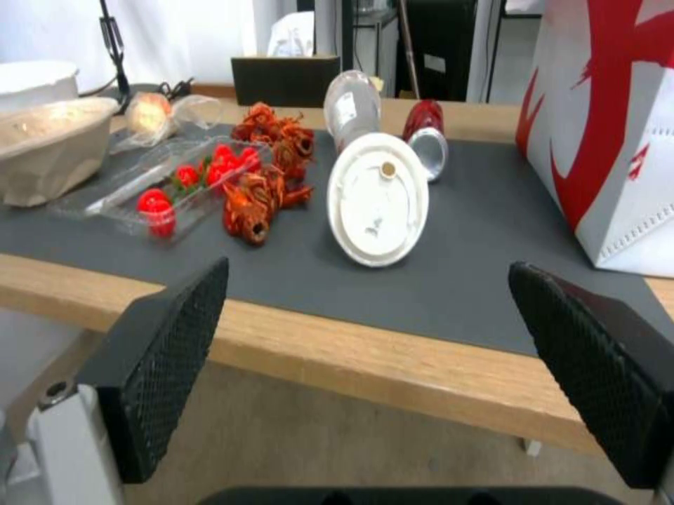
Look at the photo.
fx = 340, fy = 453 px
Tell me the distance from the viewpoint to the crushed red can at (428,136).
44.1 centimeters
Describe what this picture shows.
A robot gripper's two black textured fingers face a wooden table with a dark mat holding a clear plastic tray with red items, reddish-orange shell-like pieces, a cup with a white lid, a red can, pale bowls and a white and red bag.
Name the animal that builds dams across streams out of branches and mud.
The beaver
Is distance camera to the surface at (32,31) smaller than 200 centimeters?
yep
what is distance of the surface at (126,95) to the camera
78.9 centimeters
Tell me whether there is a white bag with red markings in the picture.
Yes, there is.
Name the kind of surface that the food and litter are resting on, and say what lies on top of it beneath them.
A wooden table with a dark grey mat
